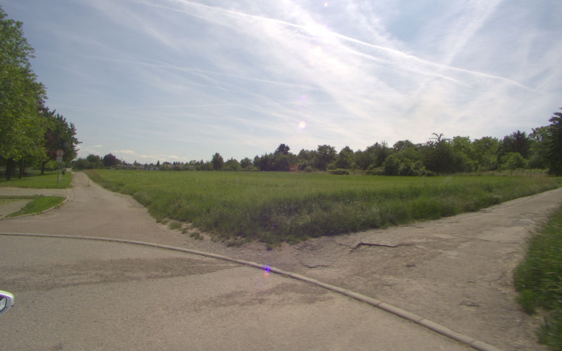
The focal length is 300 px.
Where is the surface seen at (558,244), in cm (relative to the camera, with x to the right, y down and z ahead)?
(327, 78, 355)

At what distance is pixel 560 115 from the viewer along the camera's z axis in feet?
157

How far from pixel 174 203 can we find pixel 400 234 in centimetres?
876

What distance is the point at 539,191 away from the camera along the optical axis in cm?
1966

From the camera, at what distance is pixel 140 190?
71.3 ft

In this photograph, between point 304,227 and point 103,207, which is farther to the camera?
point 103,207

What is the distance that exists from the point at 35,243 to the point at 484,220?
38.4 ft

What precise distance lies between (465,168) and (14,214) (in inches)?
2857

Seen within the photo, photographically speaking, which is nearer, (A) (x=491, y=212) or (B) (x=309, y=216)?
(B) (x=309, y=216)

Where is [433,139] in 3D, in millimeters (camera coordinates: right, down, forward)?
(35332, -8072, 69773)

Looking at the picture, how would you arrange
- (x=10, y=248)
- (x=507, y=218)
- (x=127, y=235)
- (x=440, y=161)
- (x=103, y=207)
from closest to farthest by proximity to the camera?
(x=10, y=248) < (x=127, y=235) < (x=507, y=218) < (x=103, y=207) < (x=440, y=161)

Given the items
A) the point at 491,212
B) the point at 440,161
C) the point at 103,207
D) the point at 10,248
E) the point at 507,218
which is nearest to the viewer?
the point at 10,248

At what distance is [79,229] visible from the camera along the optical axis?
27.6ft

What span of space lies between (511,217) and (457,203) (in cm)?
151

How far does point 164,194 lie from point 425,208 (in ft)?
39.0

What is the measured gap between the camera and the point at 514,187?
17.2 metres

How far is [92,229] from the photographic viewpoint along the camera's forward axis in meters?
8.45

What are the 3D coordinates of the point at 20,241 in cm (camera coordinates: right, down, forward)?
(-614, 150, 715)

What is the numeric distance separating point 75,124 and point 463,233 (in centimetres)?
7030

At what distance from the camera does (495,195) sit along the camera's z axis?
13.3 metres

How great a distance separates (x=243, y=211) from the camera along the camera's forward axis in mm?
8074

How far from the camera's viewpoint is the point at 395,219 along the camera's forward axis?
8.38 meters

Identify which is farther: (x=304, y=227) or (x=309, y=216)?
(x=309, y=216)
